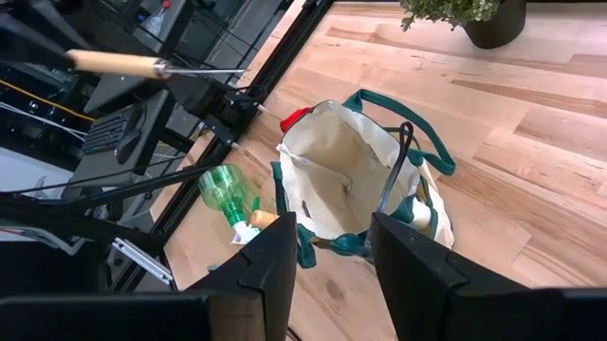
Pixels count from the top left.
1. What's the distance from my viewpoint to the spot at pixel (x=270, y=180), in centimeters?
61
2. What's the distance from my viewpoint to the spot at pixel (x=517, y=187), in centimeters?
34
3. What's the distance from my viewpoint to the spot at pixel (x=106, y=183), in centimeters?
102
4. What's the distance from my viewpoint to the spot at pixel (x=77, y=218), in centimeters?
62
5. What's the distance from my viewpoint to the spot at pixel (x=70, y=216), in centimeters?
61
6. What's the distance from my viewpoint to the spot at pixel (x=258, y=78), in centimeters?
79
